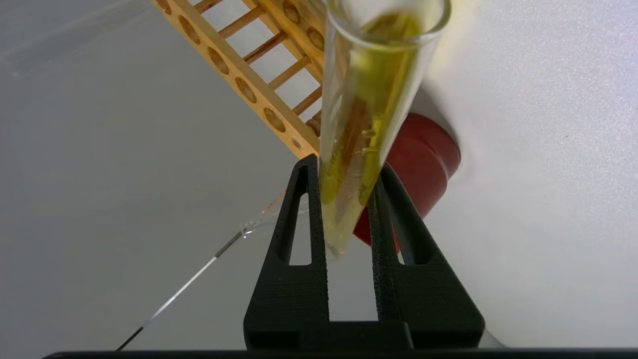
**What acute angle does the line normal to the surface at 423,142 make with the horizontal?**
1°.

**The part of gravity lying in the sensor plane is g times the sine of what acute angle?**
73°.

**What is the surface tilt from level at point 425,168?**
90°.

